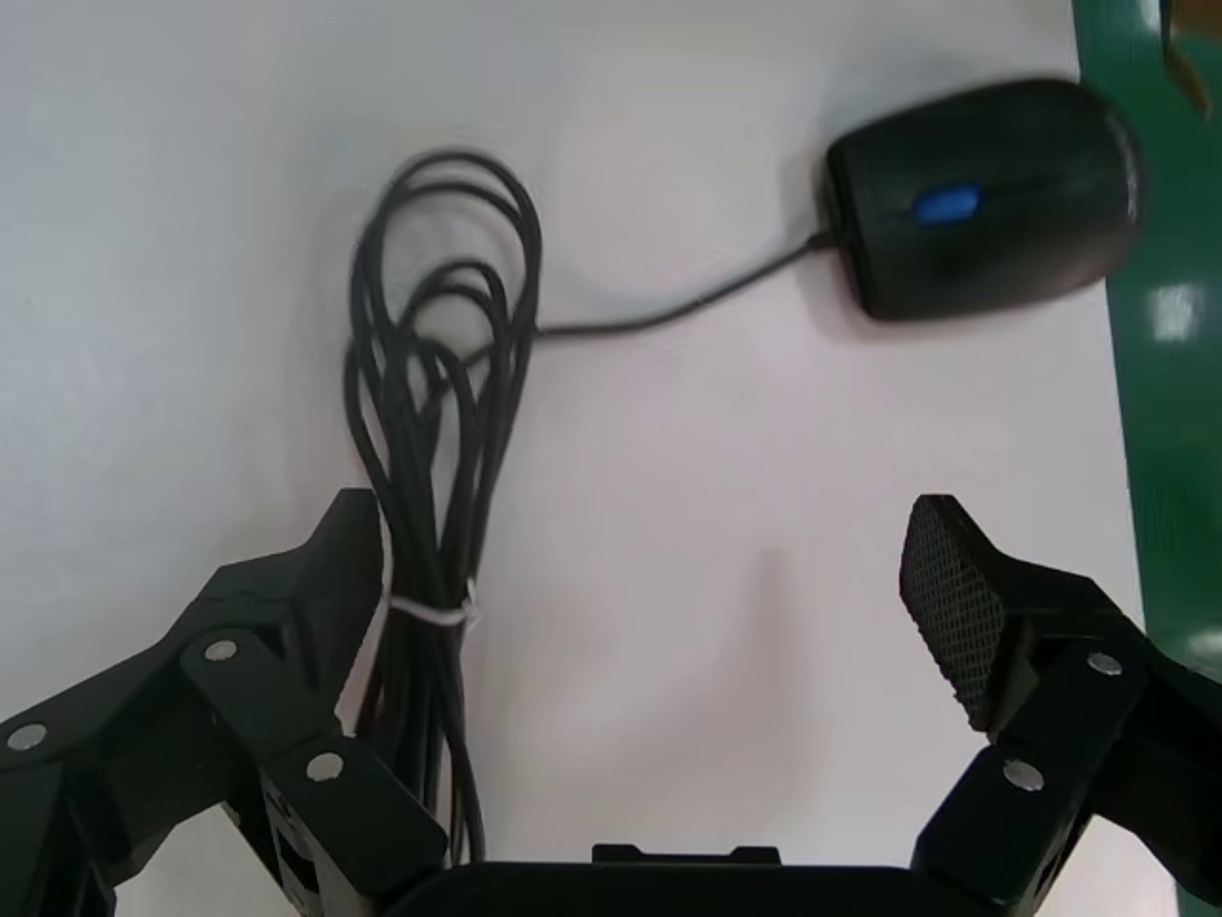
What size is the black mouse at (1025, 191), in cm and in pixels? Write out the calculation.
Actual size ≈ 8.1 cm
Opposite edges: (835, 227), (1139, 170)
Size in pixels = √((1139 − 835)² + (227 − 170)²) = 309 px
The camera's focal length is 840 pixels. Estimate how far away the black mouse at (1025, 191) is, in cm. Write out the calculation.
Depth = focal length × actual size ÷ size in pixels = 840 × 8.1 ÷ 309 = 22.0 cm
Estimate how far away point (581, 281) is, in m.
0.189
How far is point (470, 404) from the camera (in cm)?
17.6
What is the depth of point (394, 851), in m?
0.071
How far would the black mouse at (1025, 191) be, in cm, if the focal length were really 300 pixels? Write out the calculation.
Depth = focal length × actual size ÷ size in pixels = 300 × 8.1 ÷ 309 = 7.9 cm
